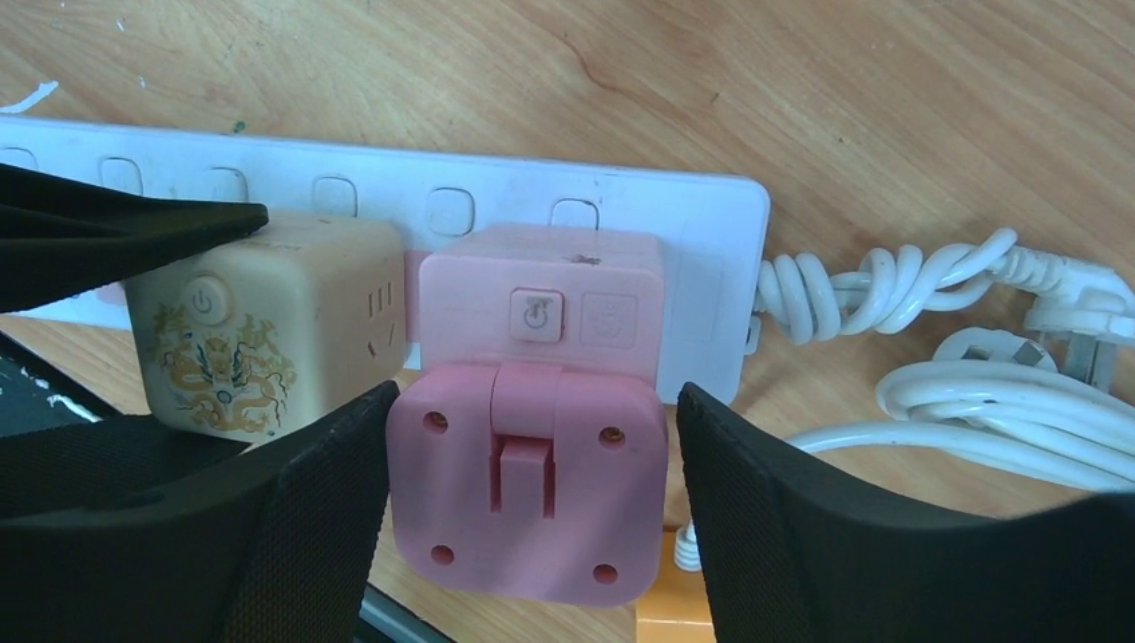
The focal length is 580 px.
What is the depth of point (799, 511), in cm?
7.3
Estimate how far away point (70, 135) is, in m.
0.205
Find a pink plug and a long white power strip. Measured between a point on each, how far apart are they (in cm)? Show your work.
Pink plug: pixel (526, 427), depth ≈ 12.5 cm
Long white power strip: pixel (435, 193), depth ≈ 19.0 cm
Difference in the image plane ≈ 7.3 cm
Depth difference = 19.0 − 12.5 = 6.5 cm
Total distance = √(difference in the image plane² + depth difference²) = √(7.3² + 6.5²) = 9.8 cm
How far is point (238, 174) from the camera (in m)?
0.200
